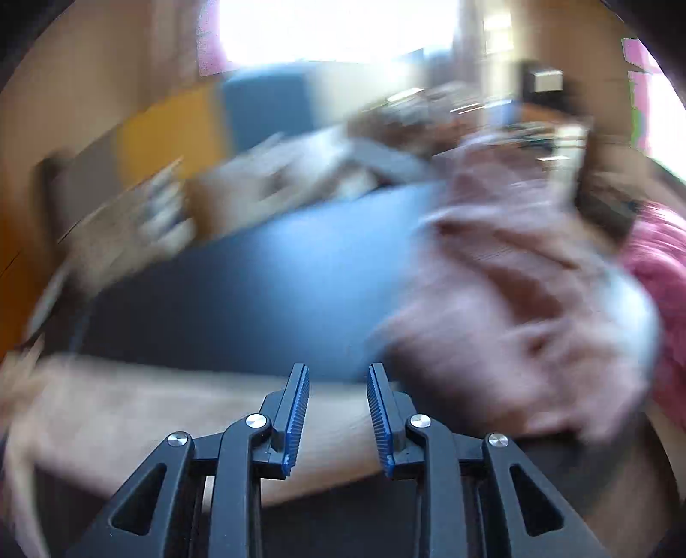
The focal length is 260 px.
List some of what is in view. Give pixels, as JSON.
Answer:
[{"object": "pink sweater", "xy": [514, 301]}]

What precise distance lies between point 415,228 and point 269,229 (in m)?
0.212

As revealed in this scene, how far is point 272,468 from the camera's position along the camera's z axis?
6.1 cm

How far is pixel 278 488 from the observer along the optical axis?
145mm

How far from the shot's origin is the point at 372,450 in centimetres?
16.1

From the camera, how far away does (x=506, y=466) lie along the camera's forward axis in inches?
1.98

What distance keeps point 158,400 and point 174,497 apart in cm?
21.0

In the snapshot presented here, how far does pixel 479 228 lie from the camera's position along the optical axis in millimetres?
242

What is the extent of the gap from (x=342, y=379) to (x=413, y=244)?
195 mm

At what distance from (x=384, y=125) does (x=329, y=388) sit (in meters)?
1.362

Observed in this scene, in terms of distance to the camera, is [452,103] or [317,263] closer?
[317,263]

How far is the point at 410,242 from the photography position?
0.323m

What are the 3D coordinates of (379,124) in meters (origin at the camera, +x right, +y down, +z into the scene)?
(0.216, -0.898, 1.133)

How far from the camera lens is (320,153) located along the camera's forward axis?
2.448 ft

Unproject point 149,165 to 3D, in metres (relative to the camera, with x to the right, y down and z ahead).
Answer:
(-0.645, -0.458, 0.645)

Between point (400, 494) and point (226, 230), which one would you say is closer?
point (400, 494)

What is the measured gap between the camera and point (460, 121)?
92.4 cm

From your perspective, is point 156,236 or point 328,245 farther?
point 156,236
